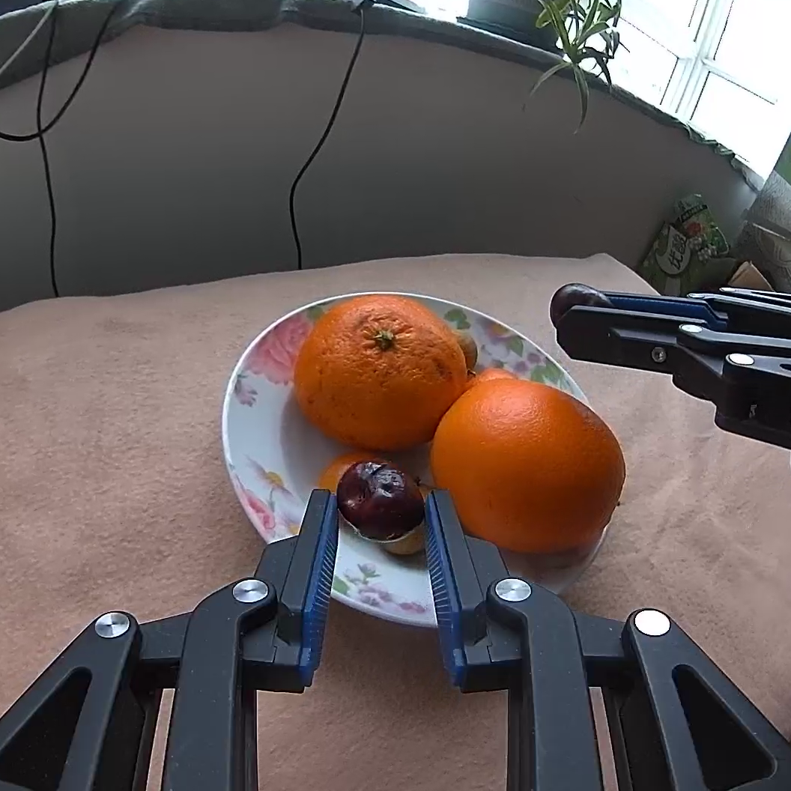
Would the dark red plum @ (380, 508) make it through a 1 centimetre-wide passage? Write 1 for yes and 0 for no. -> 0
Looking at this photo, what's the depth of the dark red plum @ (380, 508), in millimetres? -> around 114 millimetres
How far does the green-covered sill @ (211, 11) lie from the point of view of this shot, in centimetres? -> around 25.2 centimetres
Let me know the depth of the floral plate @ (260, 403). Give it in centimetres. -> around 19.1 centimetres
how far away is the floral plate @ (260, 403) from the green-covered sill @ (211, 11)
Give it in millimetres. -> around 315 millimetres
